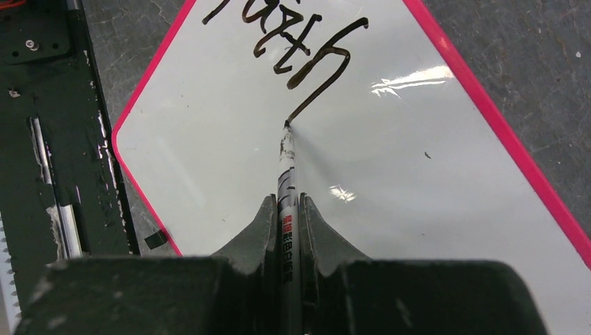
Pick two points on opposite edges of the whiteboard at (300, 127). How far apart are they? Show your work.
Physical size ≈ 27.7 cm
Endpoints: (134, 92), (545, 179)
Size in pixels = √((545 − 134)² + (179 − 92)²) = 420 px
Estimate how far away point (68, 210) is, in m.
0.310
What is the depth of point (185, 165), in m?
0.248
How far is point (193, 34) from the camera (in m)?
0.199
